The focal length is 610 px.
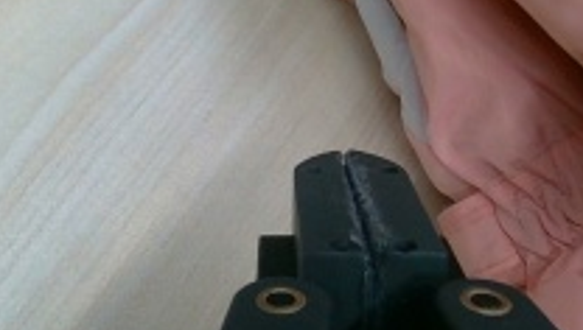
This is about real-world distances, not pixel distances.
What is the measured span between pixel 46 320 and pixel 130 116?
53 millimetres

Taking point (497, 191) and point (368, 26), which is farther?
point (368, 26)

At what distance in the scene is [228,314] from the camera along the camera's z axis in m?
0.070

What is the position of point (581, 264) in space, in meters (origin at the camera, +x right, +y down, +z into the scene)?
(0.068, 0.023, 0.142)

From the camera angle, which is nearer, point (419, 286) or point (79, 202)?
point (419, 286)

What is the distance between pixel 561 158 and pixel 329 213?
92mm

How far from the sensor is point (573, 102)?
0.529 ft

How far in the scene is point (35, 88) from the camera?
15.3cm

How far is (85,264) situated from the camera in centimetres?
13.9

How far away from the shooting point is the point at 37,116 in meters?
0.151

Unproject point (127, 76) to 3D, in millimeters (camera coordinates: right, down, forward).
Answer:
(-43, -23, 159)

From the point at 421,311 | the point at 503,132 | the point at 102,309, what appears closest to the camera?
the point at 421,311

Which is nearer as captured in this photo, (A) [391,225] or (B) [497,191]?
(A) [391,225]

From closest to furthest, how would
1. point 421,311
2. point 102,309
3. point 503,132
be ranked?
point 421,311, point 102,309, point 503,132

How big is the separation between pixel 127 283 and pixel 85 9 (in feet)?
0.250

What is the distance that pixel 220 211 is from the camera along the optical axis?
0.150m

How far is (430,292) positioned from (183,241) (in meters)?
0.079

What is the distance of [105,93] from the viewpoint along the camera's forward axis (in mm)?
156

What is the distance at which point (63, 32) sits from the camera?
161mm

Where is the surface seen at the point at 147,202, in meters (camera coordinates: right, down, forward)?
(-0.035, 0.009, 0.147)

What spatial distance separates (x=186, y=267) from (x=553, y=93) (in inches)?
4.14

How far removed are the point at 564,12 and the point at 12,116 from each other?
0.438 feet

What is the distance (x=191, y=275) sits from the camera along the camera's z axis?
143 mm
